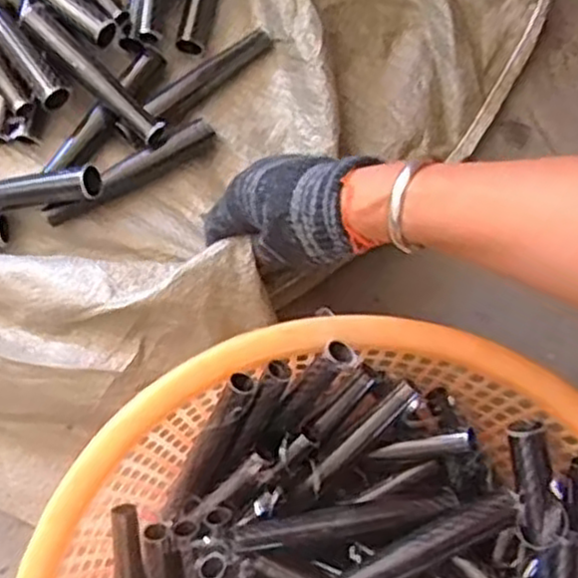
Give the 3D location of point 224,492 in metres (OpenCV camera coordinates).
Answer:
(-0.041, 0.130, 0.471)

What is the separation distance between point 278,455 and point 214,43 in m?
0.349

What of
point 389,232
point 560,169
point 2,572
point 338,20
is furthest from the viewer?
point 338,20

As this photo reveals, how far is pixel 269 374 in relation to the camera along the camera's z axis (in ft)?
1.466

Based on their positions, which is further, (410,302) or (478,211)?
(410,302)

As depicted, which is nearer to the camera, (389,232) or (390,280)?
(389,232)

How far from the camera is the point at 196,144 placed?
0.581 meters

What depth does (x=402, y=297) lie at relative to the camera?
592mm

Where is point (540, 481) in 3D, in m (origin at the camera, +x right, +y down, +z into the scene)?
(0.156, 0.120, 0.472)

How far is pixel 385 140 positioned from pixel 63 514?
371 mm

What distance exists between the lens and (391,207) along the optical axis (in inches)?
16.66

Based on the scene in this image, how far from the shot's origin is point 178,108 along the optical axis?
595 mm

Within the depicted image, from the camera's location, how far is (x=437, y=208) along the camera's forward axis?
39.7 cm

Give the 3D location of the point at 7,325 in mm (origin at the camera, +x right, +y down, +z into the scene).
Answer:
(-208, 27, 535)

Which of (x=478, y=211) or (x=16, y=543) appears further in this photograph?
(x=16, y=543)

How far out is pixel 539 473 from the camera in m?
0.473

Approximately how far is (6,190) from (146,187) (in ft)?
0.344

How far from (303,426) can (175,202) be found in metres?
0.199

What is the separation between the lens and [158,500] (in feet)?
1.688

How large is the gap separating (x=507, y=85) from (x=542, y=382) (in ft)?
0.959

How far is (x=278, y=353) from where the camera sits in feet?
1.480

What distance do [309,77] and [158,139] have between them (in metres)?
0.126

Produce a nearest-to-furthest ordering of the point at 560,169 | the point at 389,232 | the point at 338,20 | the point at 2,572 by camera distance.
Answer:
1. the point at 560,169
2. the point at 389,232
3. the point at 2,572
4. the point at 338,20
